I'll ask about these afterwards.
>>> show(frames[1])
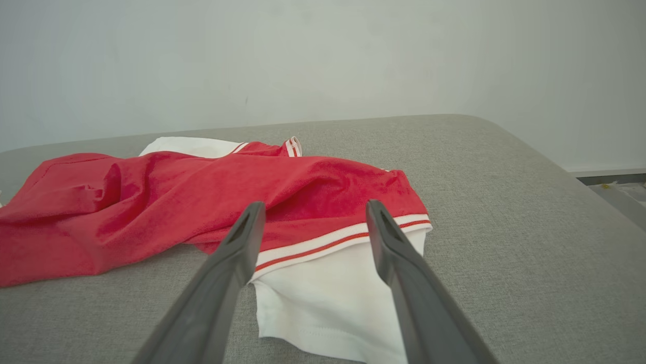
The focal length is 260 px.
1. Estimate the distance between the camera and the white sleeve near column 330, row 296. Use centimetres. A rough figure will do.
18 cm
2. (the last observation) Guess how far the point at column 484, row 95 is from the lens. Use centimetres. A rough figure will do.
66 cm
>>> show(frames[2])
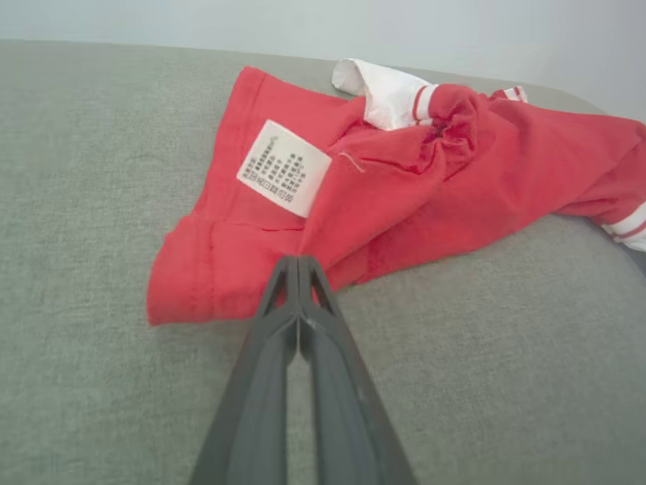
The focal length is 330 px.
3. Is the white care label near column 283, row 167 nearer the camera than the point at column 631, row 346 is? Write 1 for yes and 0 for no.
1
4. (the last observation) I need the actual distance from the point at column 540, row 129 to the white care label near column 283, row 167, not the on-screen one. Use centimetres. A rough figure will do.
21 cm
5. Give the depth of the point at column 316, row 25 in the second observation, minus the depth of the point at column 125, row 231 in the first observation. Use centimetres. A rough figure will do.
36 cm
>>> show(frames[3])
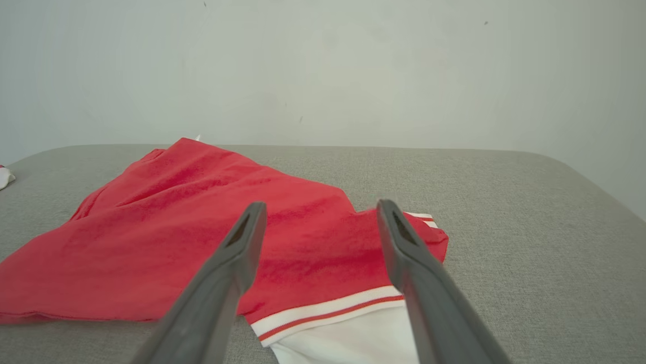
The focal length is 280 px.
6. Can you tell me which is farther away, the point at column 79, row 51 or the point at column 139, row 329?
the point at column 79, row 51
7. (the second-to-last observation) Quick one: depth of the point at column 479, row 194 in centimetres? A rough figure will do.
21 cm
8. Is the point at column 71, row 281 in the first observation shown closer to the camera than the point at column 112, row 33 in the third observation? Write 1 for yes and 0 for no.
1
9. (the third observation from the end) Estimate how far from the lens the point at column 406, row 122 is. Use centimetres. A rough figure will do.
46 cm
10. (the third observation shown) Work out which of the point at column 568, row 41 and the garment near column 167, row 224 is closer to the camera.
the garment near column 167, row 224
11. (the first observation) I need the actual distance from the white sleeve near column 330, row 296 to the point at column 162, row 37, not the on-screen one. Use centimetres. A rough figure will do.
66 cm
